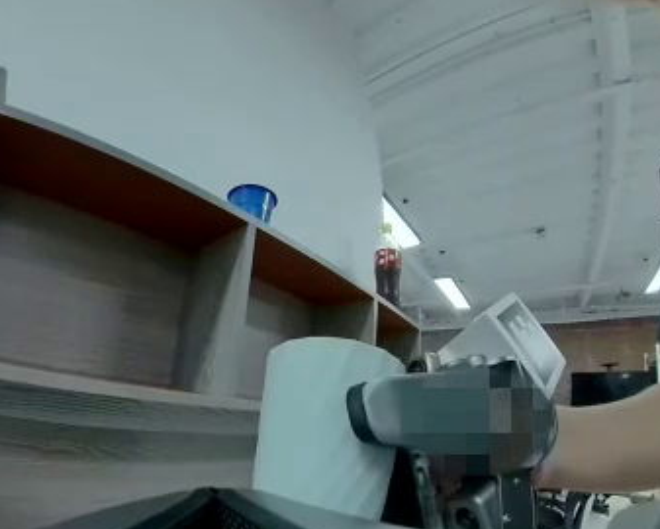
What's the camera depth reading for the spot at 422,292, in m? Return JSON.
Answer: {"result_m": 5.157}
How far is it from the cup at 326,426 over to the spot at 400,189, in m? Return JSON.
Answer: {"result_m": 3.003}
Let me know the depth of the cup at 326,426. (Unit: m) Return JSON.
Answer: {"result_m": 0.112}
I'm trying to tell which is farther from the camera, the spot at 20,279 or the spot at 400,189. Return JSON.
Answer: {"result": "spot at 400,189"}
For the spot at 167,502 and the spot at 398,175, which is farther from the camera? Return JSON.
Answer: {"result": "spot at 398,175"}
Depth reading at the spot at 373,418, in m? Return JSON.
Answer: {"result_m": 0.108}
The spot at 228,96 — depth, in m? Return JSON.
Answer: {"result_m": 0.601}
